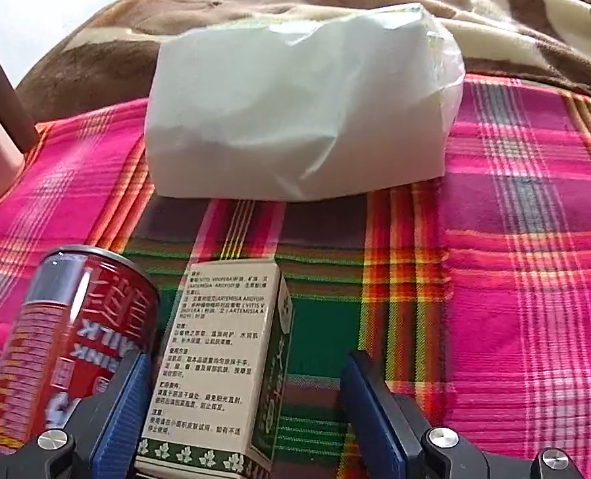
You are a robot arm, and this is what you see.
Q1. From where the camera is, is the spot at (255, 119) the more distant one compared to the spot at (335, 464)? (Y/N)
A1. Y.

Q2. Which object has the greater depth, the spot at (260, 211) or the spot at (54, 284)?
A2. The spot at (260, 211).

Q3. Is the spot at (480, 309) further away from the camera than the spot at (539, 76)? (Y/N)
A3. N.

